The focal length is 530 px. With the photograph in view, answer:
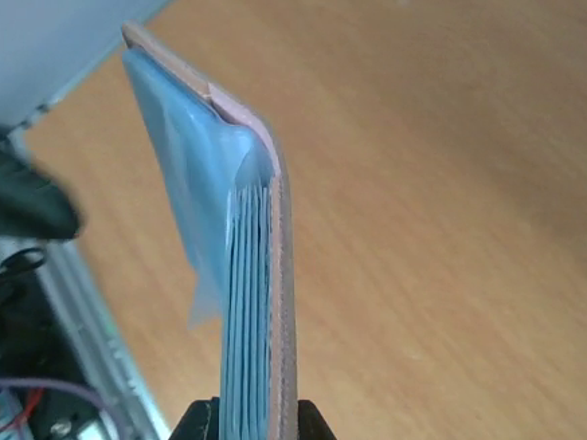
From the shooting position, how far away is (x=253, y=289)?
0.086 meters

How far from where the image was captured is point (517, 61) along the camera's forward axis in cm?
44.8

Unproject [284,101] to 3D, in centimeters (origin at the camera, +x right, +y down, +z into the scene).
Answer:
(-1.0, -11.1, 50.1)

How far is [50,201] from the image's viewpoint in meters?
0.115

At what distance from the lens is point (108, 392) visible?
1.510ft

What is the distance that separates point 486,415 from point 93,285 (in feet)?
1.183

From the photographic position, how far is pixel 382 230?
43.5 cm

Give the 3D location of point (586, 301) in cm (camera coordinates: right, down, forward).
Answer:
(20.1, 5.6, 37.8)

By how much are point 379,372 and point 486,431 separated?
0.081 m

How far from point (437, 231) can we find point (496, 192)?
0.173 feet

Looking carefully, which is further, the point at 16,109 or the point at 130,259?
the point at 16,109

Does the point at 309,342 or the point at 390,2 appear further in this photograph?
the point at 390,2

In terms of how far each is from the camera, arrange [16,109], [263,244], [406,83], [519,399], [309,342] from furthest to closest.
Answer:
[16,109]
[406,83]
[309,342]
[519,399]
[263,244]

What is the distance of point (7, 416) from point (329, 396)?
30.6cm

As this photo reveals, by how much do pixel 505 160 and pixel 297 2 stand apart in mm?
258

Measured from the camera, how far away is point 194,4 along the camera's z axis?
57.4cm

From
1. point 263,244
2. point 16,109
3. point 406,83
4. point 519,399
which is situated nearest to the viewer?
point 263,244

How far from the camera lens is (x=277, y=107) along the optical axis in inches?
19.71

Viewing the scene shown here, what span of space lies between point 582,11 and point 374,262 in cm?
26.1

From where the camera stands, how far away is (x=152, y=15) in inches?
23.44

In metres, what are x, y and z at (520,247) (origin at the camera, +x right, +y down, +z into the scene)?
(0.166, 0.021, 0.401)

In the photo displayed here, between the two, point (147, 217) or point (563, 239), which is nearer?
point (563, 239)

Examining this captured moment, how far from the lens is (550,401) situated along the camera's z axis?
1.194ft
